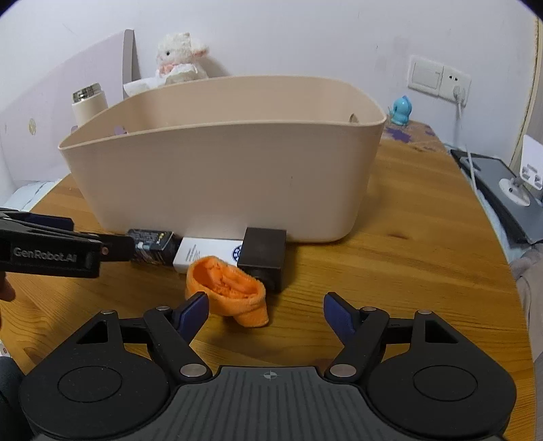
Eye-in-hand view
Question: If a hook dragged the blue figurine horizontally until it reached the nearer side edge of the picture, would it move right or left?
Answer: right

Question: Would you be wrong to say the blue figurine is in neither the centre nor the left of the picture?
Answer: no

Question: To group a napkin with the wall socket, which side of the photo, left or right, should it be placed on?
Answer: right

